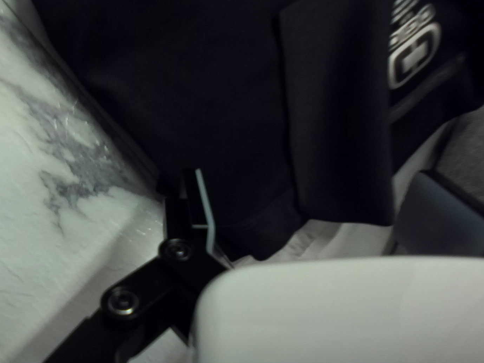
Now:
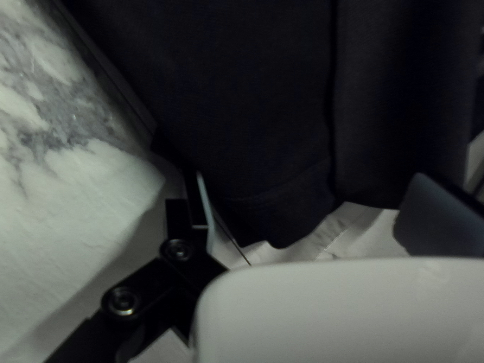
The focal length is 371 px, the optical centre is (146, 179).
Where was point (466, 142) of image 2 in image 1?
[390, 173]
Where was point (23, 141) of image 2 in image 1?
[61, 192]
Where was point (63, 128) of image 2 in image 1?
[90, 180]
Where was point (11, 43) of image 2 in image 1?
[51, 122]
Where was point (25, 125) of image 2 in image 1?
[62, 181]
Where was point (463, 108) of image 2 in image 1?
[384, 148]
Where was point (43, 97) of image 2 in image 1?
[75, 159]
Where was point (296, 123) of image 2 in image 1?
[264, 166]
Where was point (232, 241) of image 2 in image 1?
[224, 257]
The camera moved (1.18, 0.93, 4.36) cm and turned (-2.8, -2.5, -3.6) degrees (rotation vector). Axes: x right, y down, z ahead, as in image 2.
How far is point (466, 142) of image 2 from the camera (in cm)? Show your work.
In image 1: (390, 173)
Lens distortion: small
With the camera's turn undone = (390, 173) rotated by (2.8, 2.5, 3.6) degrees = (415, 171)
Parallax in x = 415 - 466 = -51 px
Pixels from centre = 415 - 146 = 269 px
Depth = (focal length * move right - pixels from centre * move ahead) / parallax = (371 * 1.18 - 269 * 4.36) / (-51) = (437.78 - 1172.84) / (-51) = -735.06 / (-51) = 14.4 cm
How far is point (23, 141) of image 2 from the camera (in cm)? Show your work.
In image 1: (61, 192)
Lens distortion: small
With the camera's turn undone = (61, 192) rotated by (2.8, 2.5, 3.6) degrees = (78, 169)
Parallax in x = 78 - 23 = 55 px
Pixels from centre = 78 - 146 = -68 px
Depth = (focal length * move right - pixels from centre * move ahead) / parallax = (371 * 1.18 - (-68) * 4.36) / 55 = (437.78 - (-296.48)) / 55 = 734.26 / 55 = 13.4 cm
